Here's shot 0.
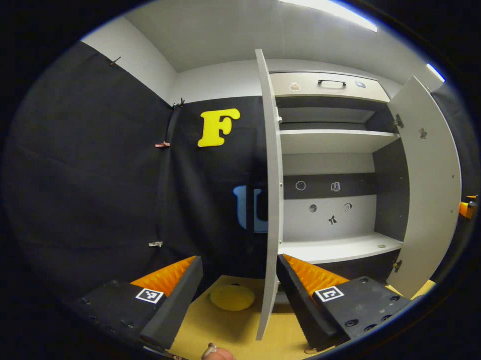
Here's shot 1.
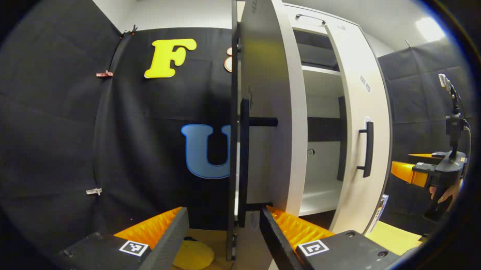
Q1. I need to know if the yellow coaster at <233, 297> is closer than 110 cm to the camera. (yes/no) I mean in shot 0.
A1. yes

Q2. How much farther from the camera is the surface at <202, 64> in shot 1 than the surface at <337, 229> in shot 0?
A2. 23 cm

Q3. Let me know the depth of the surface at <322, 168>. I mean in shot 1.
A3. about 69 cm

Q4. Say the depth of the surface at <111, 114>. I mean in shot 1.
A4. about 68 cm

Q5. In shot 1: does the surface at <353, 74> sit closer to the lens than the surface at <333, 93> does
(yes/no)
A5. yes

